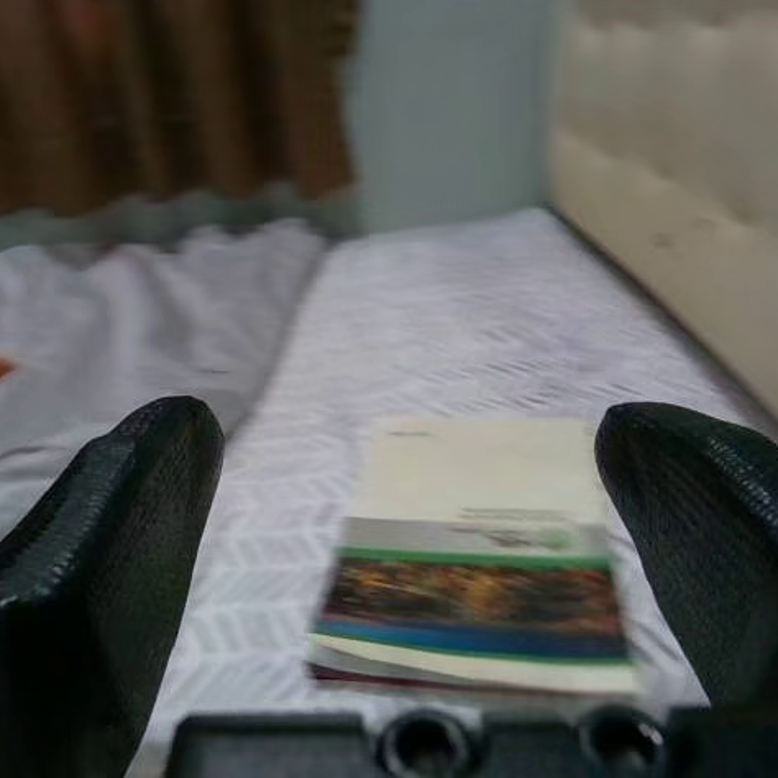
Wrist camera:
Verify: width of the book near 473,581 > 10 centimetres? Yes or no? Yes.
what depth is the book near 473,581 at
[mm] 467 millimetres.
